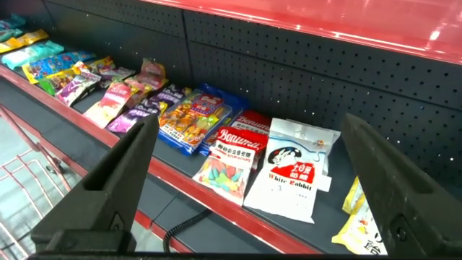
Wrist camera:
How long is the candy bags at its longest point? ~16.8 cm.
